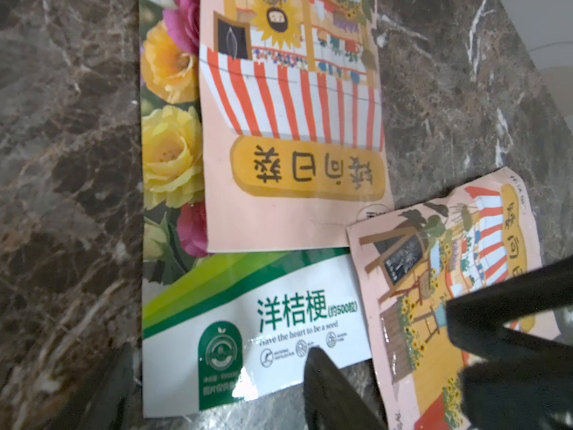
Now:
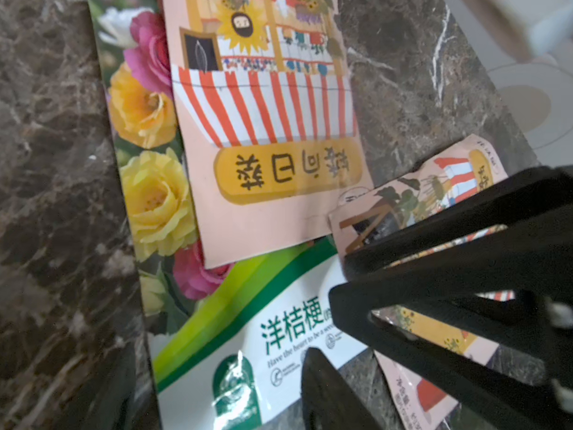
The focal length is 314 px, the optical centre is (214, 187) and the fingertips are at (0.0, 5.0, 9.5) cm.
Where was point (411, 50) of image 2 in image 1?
[447, 22]
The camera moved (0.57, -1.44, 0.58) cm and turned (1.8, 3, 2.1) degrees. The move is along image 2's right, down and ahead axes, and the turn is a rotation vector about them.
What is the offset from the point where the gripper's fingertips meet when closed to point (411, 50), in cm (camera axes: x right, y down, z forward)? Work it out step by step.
In image 1: (447, 22)
Lens distortion: small, but non-square pixels can throw off triangulation
Depth by eye ≈ 22.1 cm
Right of the camera ≈ 13.9 cm
Down from the camera ≈ -9.0 cm
From the fingertips = (right, down, depth) - fingertips = (13.9, -9.0, 22.1) - (0.0, 5.0, 9.5) = (13.9, -14.0, 12.6) cm
Between the fingers? no
